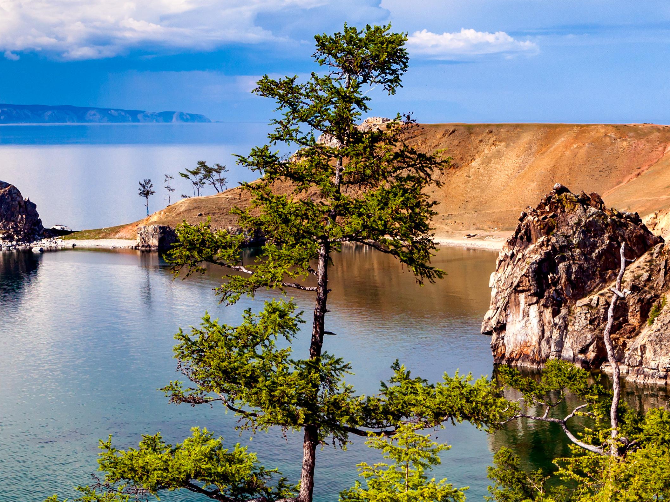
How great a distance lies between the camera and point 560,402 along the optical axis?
8014cm

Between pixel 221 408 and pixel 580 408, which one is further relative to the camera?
pixel 221 408

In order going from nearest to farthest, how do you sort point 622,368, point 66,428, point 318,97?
point 318,97
point 66,428
point 622,368

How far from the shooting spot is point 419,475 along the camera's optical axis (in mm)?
25103

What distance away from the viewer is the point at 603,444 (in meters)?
37.7

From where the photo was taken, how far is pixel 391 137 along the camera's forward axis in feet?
85.8

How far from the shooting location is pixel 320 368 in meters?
25.2

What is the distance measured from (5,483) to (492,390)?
39135 mm

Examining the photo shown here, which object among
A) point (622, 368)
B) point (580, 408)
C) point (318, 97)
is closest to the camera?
point (318, 97)

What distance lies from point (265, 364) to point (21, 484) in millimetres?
35716

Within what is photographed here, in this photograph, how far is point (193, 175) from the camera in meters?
33.0

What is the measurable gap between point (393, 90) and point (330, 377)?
26.3ft

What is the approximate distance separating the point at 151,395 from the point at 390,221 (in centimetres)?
5584

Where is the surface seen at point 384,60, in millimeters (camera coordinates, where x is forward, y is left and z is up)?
(25330, -1207, 4990)

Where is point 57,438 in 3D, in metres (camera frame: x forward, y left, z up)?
(63.15, 20.19, -13.56)

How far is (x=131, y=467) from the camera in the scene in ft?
75.5

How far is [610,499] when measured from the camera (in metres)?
24.2

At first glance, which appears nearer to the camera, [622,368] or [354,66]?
[354,66]

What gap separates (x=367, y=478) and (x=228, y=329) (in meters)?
6.29

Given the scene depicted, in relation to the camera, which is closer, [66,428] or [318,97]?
[318,97]

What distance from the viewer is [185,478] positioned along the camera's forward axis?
2365 cm

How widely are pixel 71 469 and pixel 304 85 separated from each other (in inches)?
1570

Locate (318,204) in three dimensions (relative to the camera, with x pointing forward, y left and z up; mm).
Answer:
(25668, 543, 1238)
